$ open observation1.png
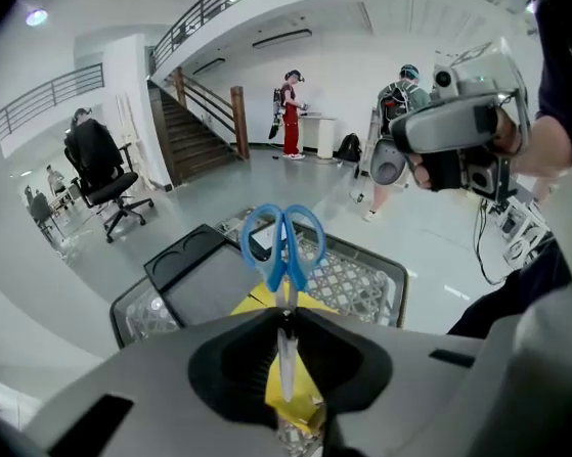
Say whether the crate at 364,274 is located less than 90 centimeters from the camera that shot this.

yes

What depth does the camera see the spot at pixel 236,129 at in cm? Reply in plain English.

I'd estimate 248 centimeters.

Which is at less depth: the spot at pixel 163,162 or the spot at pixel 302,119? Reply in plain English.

The spot at pixel 163,162, it seems.

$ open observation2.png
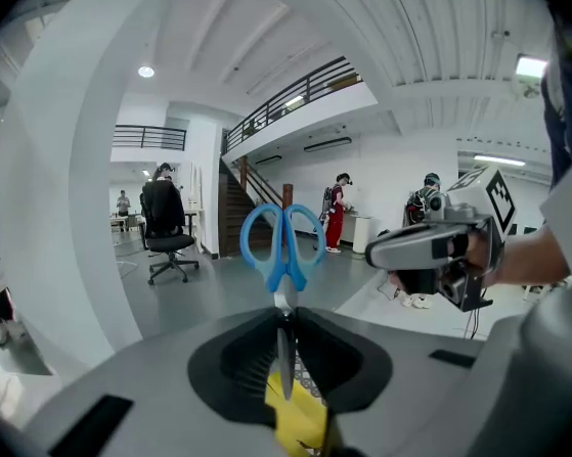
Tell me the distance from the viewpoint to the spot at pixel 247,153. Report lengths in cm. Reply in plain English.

Maybe 415 centimeters.

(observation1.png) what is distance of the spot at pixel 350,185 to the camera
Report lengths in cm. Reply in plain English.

The spot at pixel 350,185 sits about 239 centimeters away.

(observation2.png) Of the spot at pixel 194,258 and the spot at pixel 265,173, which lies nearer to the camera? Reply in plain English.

I'd say the spot at pixel 194,258.

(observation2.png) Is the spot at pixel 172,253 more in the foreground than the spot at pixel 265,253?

yes

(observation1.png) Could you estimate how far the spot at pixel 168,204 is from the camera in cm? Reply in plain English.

149 centimeters or so.

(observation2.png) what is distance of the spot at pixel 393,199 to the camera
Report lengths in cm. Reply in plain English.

Around 269 centimeters.

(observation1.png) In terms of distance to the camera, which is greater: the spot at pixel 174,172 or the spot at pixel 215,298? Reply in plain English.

The farther one is the spot at pixel 174,172.

